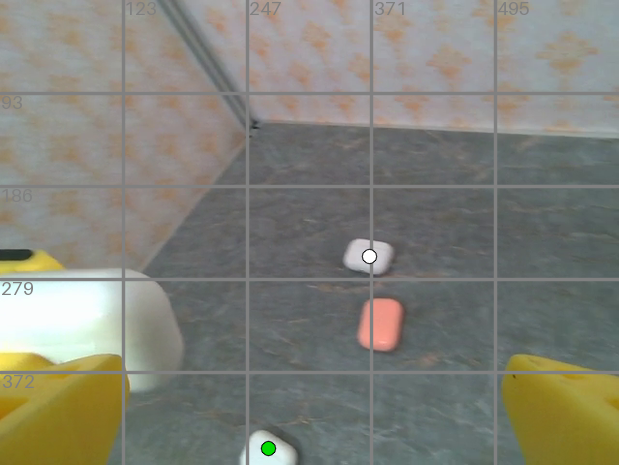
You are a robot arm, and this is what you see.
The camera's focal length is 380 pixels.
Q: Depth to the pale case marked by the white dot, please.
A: 18.9 in
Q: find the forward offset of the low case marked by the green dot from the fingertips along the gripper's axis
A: 7.2 in
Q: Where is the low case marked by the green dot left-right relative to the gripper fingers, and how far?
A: left: 1.9 in
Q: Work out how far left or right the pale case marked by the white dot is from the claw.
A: right: 2.8 in
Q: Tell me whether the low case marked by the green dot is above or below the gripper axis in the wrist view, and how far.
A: down: 11.9 in
